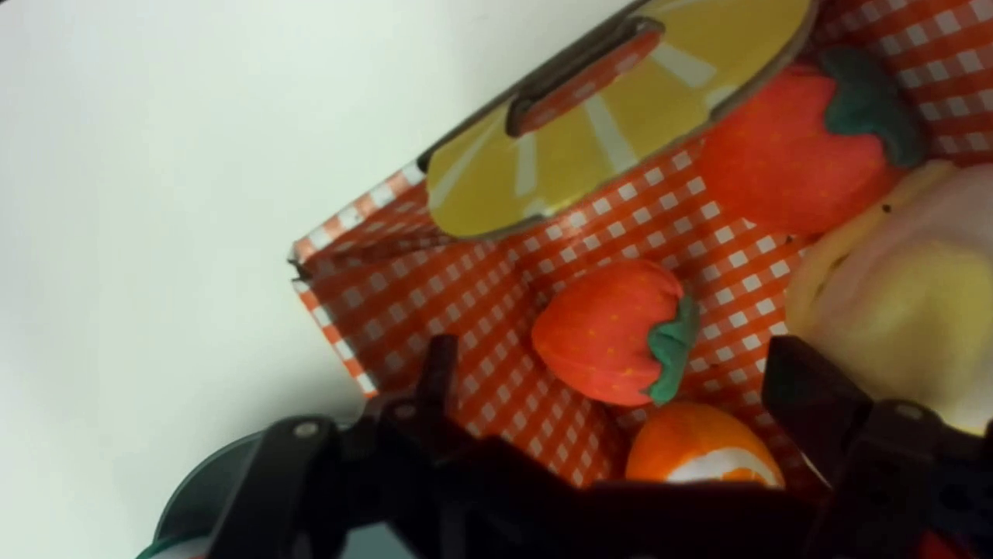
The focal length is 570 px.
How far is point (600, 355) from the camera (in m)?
0.179
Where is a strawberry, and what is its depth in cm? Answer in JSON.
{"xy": [600, 333], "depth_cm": 17.9}
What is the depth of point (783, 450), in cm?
22.3
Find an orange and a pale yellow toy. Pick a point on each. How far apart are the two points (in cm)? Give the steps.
Orange: pixel (699, 443), depth: about 19.1 cm
Pale yellow toy: pixel (893, 319), depth: about 12.9 cm
Difference in the image plane: about 5.1 cm
Depth difference = 19.1 - 12.9 = 6.2 cm
Total distance = sqrt(difference in the image plane^2 + depth difference^2) = sqrt(5.1^2 + 6.2^2) = 8.0 cm
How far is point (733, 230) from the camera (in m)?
0.206
